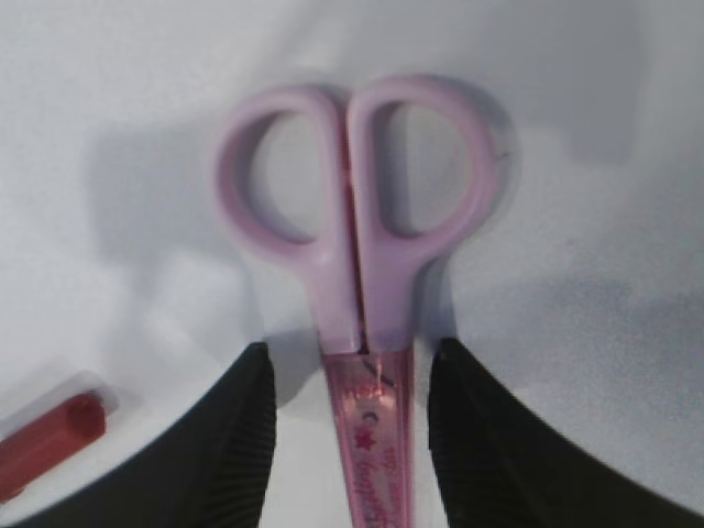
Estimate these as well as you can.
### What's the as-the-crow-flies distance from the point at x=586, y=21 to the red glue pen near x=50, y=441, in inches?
5

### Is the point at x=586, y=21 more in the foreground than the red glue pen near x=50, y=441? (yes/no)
Yes.

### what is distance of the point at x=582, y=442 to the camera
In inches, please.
5

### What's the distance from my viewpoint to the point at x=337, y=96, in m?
0.10

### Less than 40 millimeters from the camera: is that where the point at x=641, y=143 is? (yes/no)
No.

